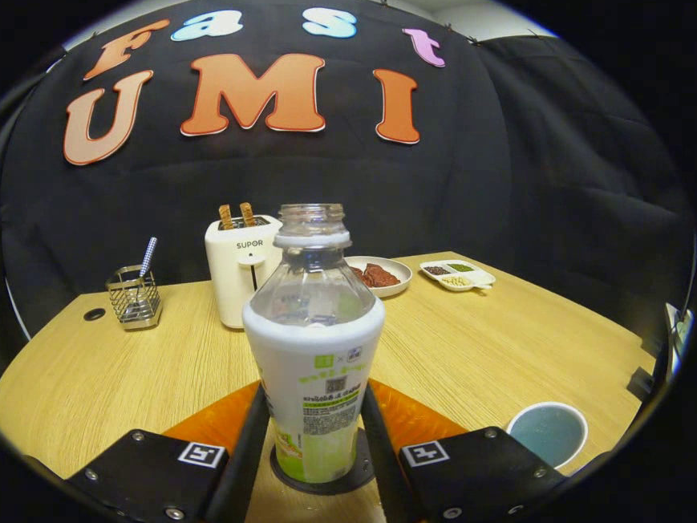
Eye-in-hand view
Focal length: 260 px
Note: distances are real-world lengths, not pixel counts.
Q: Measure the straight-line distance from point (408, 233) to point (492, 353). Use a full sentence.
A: The real-world distance between point (408, 233) and point (492, 353) is approximately 53.8 cm.
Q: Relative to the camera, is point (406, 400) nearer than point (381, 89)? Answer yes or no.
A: Yes.
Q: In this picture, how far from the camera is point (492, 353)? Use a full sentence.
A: Point (492, 353) is at a depth of 31.3 cm.
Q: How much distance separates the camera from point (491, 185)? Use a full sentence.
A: From the lens, point (491, 185) is about 90.3 cm away.
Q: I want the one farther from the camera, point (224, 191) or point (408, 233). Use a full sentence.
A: Comparing how far point (224, 191) and point (408, 233) are from the camera, the farther is point (408, 233).
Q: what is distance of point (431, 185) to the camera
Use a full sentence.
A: Measured from the camera, point (431, 185) is 77.7 cm away.
